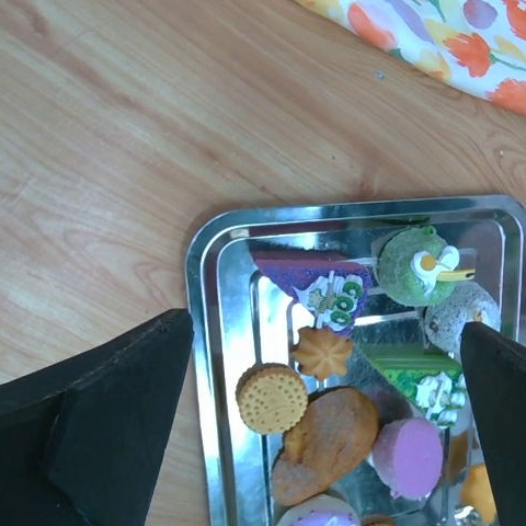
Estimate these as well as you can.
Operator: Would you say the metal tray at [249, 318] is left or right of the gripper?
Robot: left
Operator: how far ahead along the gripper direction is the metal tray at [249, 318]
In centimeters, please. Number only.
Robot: 9.4
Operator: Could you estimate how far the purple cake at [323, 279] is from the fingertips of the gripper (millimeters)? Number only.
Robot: 139
